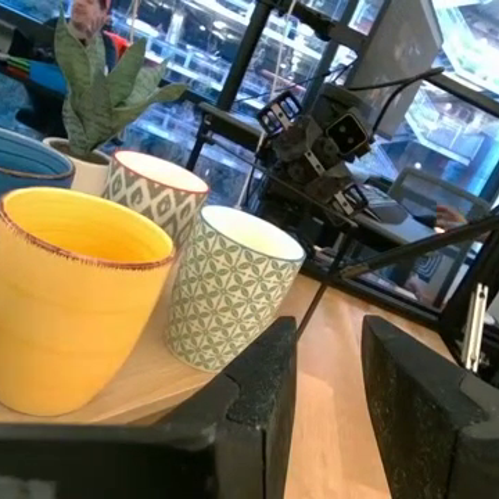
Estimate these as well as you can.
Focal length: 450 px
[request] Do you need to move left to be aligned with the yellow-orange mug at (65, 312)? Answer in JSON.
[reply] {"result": true}
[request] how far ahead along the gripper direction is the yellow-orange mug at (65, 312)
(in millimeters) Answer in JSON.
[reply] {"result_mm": 89}
